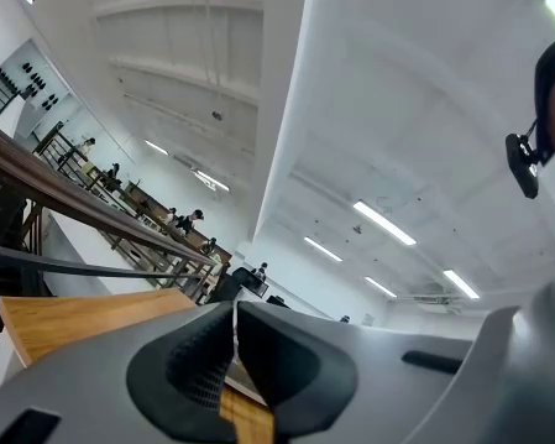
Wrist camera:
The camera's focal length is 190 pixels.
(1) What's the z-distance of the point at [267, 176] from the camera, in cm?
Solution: 205.1 cm
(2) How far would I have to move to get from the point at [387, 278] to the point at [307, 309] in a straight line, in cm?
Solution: 256.7 cm
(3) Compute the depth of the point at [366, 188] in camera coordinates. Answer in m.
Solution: 3.375 m
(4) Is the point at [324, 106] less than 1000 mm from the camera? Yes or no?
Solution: no
